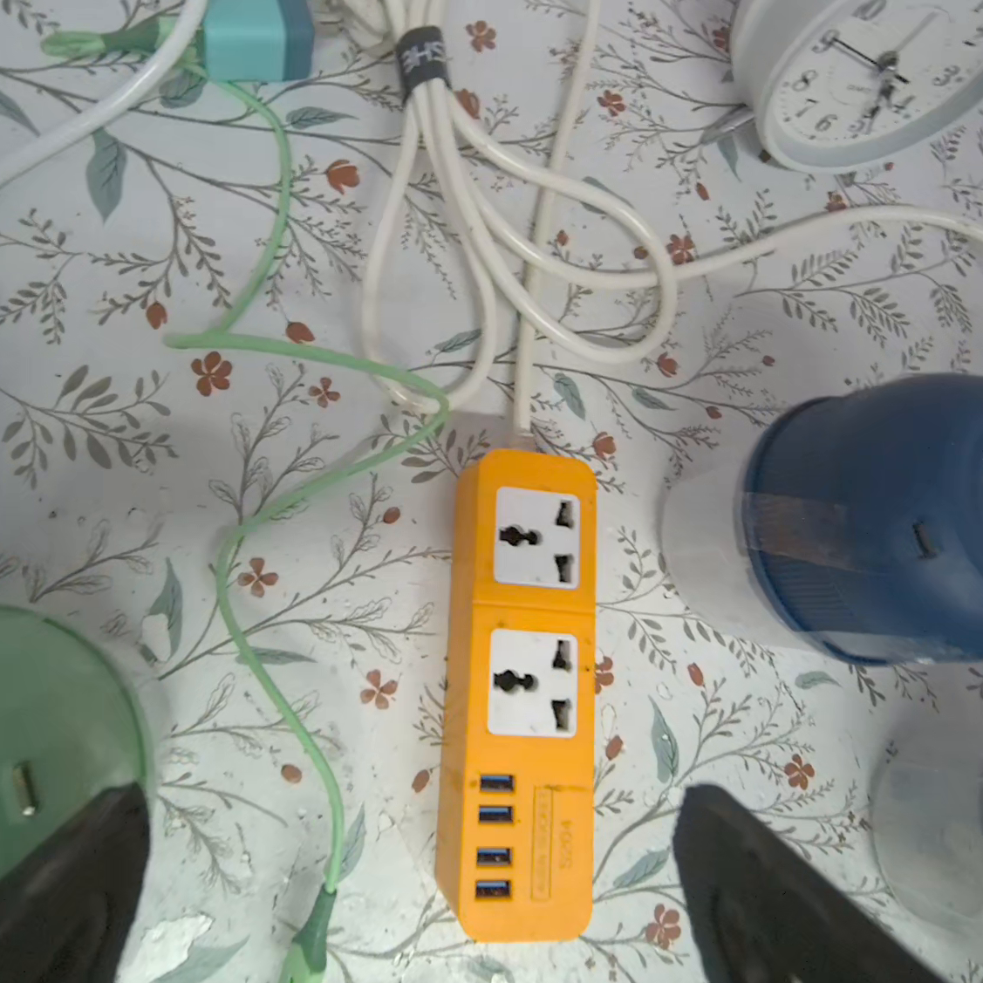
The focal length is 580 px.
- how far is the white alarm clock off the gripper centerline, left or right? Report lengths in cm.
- right 18.4cm
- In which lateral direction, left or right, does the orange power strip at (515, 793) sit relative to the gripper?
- right
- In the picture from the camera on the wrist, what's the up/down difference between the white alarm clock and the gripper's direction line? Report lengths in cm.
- up 12.9cm
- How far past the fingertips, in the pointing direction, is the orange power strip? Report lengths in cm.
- approx. 7.1cm
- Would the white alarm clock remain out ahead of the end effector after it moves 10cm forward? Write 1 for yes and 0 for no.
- 1
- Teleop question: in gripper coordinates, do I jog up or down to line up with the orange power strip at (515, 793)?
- down
